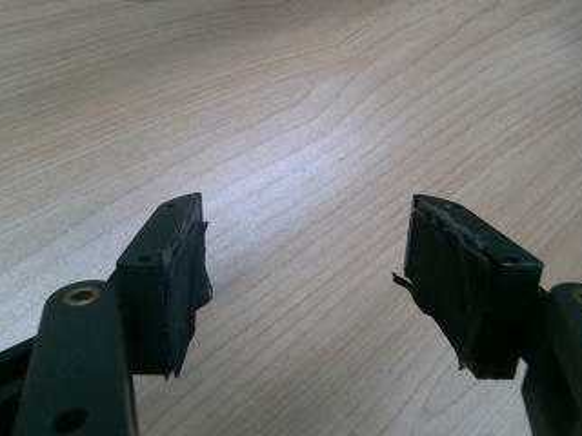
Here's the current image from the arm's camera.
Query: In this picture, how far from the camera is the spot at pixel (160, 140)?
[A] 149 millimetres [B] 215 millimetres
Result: [A]
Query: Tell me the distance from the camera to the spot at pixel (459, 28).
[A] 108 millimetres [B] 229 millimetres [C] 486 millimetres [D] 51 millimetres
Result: [B]
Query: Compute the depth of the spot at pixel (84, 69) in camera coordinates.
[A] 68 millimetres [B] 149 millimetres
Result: [B]
